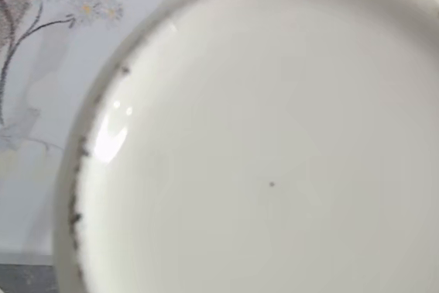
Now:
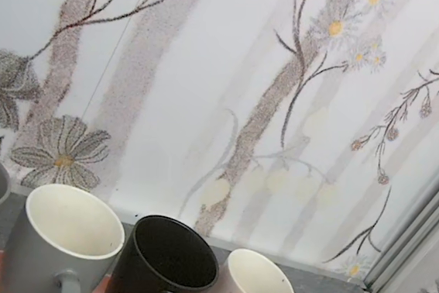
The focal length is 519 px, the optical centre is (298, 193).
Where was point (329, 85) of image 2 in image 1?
[53, 44]
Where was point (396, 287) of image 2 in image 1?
hidden
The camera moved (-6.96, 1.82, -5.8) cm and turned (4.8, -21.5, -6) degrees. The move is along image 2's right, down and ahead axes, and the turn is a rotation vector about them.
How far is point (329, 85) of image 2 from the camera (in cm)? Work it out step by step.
Match in image 1: (53, 44)
Lens distortion: small, but non-square pixels can throw off triangulation
Depth: about 72.1 cm
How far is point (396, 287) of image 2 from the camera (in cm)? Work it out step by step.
Match in image 1: hidden, so can't triangulate
Depth: about 97.2 cm
